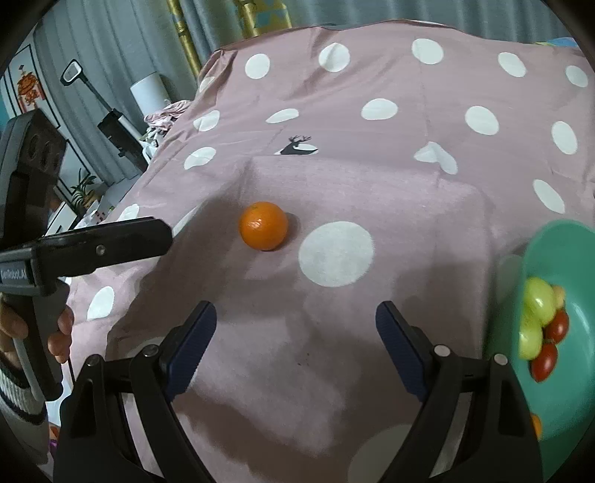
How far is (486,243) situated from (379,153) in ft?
0.626

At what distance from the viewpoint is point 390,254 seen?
0.612ft

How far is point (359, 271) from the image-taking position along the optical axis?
188 millimetres

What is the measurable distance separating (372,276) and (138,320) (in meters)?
0.228

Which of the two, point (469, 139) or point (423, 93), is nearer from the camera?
point (469, 139)

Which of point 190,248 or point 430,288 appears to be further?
point 190,248

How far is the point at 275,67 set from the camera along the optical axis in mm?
415

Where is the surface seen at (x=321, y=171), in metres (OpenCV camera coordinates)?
(0.025, -0.080, 0.246)

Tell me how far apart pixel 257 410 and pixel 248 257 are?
5.64 inches

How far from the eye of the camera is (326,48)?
13.87 inches

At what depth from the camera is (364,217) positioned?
0.217m

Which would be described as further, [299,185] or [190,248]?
[299,185]

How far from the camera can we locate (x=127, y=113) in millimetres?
1011

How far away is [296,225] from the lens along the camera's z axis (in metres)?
0.236

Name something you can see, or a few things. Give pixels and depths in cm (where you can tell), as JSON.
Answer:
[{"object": "vacuum", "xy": [111, 123]}, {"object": "orange", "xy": [264, 226], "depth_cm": 20.1}, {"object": "green bowl", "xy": [569, 260]}]

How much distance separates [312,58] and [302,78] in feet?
0.174

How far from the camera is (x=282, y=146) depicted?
344 mm

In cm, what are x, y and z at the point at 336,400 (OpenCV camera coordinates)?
(2.6, 10.8, 12.7)
